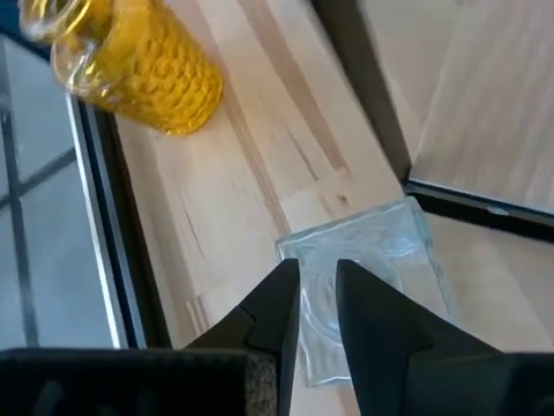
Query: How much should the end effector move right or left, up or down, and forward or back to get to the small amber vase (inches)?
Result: Move the gripper 4 in left, 2 in up and 4 in forward.
